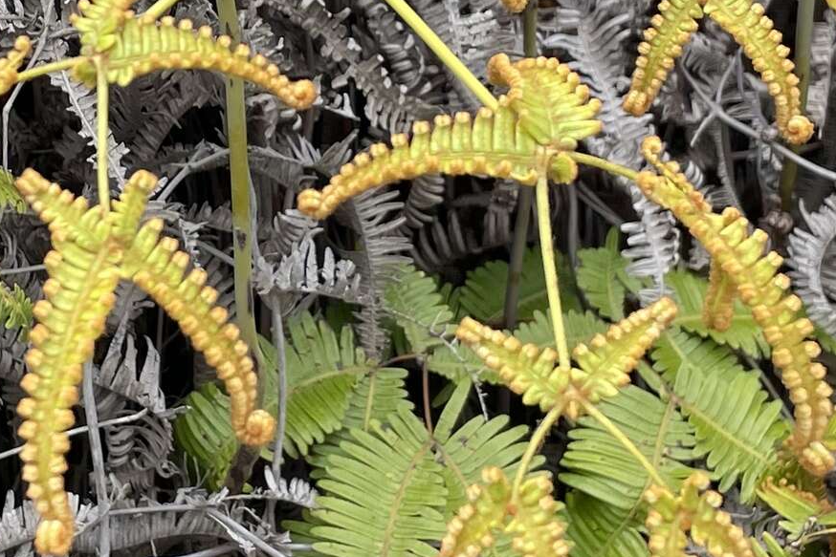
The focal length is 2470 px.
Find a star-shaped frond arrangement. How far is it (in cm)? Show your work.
Pixel: (85, 314)
Endpoints: (70, 549), (141, 174)
Size in the image = √((141 - 70)² + (549 - 174)²) = 382 px
True size ≈ 12.9 cm
Distance = focal length · true size / size in the image = 2470 · 12.9 / 382 = 83.4 cm
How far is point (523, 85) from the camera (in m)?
0.878
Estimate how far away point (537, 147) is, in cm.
87.4
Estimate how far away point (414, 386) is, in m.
1.156
